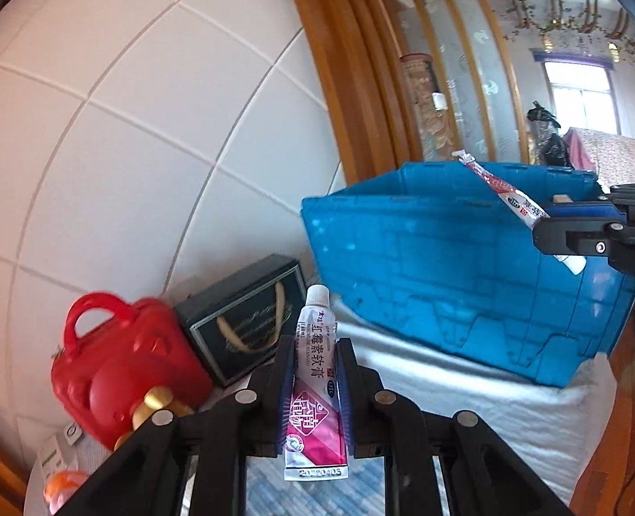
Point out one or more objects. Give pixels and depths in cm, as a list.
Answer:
- pink-and-white tube (317, 387): 10.0 cm

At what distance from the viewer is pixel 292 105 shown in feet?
2.671

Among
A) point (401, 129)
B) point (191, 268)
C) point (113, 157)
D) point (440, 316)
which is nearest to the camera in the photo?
point (440, 316)

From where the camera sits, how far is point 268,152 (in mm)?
784

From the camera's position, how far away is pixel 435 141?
121.6 centimetres

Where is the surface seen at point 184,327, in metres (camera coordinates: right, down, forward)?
(-0.243, 0.124, 0.446)

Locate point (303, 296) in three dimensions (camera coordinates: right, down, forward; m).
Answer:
(-0.032, 0.087, 0.608)

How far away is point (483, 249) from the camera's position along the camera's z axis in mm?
286

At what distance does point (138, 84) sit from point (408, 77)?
121.0 cm

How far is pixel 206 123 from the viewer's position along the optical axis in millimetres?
636

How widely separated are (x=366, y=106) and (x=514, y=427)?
1001 millimetres

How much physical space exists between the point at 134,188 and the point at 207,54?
0.449 meters

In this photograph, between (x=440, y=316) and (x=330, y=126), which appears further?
(x=330, y=126)

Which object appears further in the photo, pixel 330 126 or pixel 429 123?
pixel 429 123

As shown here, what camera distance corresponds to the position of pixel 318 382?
0.102 metres

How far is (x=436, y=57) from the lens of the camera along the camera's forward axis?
1.170m

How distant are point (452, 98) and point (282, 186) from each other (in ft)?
4.065

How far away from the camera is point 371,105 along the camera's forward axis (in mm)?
860
